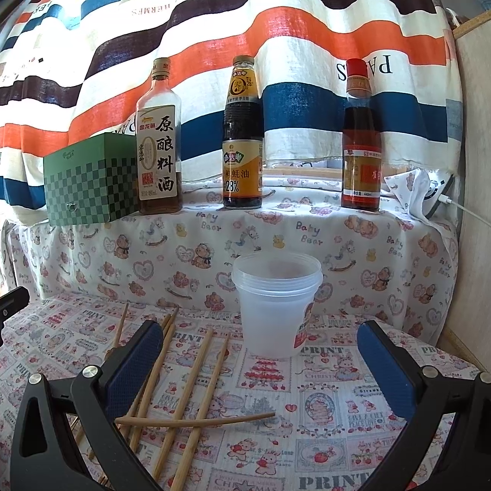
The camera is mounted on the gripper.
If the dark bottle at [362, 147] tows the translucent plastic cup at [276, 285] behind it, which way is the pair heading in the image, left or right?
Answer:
Right
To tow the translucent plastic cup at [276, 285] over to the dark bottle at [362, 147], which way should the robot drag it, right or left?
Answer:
Right
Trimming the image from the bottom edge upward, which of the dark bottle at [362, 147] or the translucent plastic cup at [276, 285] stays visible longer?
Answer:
The dark bottle
